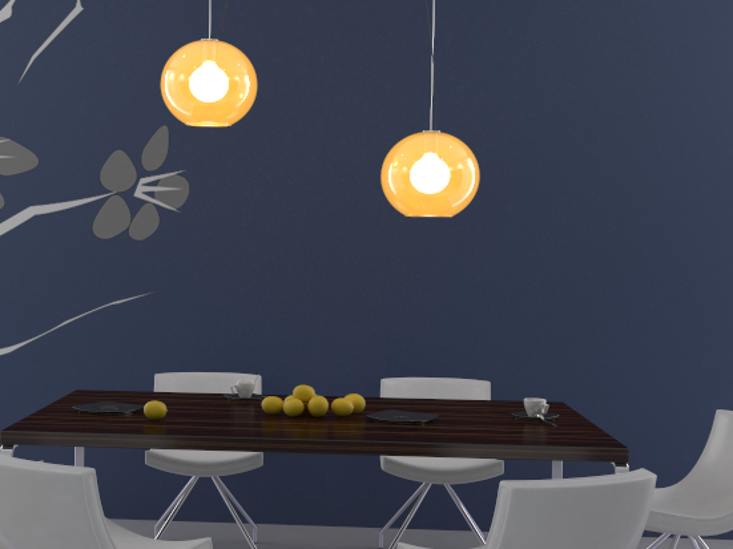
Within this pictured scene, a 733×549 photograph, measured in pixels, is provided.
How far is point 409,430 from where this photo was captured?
4087 millimetres

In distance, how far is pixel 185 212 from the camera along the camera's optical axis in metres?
5.87

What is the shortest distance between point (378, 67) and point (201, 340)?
1621 mm

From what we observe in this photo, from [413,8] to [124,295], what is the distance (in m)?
2.02

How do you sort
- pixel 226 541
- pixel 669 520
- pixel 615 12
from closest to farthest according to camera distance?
pixel 669 520, pixel 226 541, pixel 615 12

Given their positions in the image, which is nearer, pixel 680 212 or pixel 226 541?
pixel 226 541

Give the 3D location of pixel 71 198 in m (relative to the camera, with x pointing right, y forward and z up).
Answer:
(-1.49, 5.86, 0.38)

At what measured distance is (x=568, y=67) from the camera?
5.90 metres

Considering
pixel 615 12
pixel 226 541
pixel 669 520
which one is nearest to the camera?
pixel 669 520

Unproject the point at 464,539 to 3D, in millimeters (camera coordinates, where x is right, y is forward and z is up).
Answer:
(474, 5780, -1287)

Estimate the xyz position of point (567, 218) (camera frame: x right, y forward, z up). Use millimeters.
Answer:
(976, 5918, 272)

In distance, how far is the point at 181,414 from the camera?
4307 mm

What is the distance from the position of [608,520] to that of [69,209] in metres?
3.55

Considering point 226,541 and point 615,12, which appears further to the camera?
point 615,12

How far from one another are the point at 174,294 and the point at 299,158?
0.93 m

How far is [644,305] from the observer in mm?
5937

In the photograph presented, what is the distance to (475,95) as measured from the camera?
19.3ft

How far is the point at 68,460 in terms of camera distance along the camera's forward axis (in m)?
5.89

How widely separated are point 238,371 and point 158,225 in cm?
84

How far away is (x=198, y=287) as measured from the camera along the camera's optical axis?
5.89 m

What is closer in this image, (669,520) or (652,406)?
(669,520)

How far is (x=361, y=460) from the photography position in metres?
5.93

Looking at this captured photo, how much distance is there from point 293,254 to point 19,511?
2.90 meters
